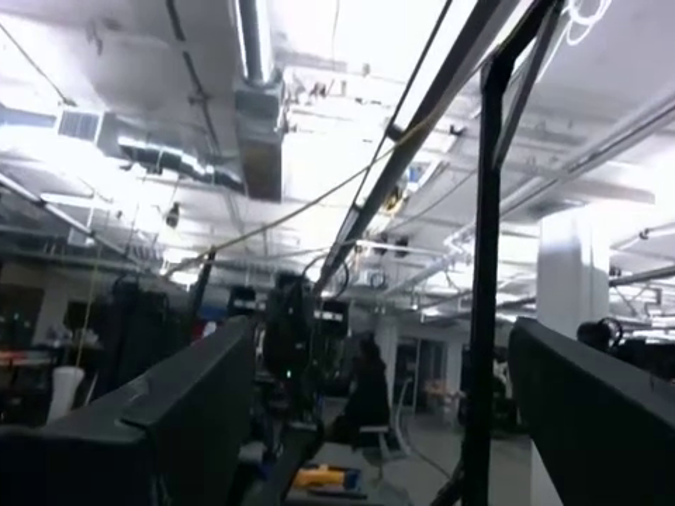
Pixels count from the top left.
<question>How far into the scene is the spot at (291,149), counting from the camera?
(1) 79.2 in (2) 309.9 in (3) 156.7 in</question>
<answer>(3) 156.7 in</answer>
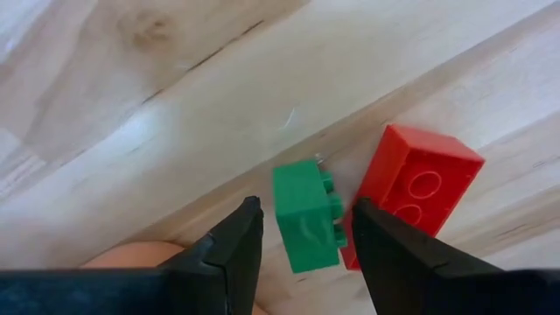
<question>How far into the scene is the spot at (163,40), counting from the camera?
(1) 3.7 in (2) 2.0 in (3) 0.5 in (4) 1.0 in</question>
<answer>(1) 3.7 in</answer>
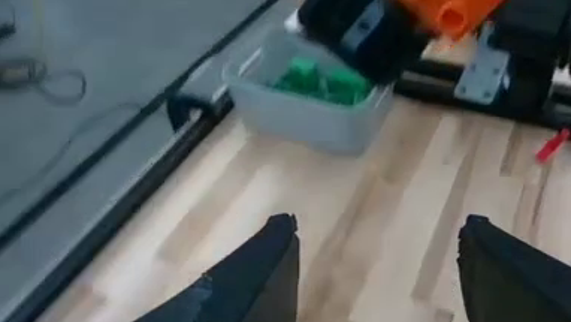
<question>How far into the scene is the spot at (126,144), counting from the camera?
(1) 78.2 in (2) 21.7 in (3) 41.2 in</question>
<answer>(1) 78.2 in</answer>
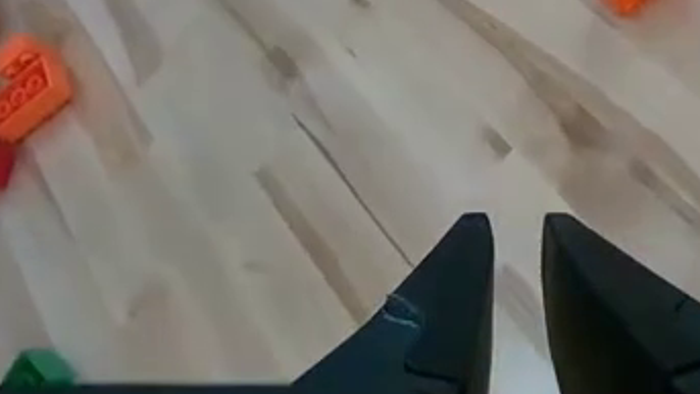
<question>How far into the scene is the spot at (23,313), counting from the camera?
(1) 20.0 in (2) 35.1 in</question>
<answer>(1) 20.0 in</answer>
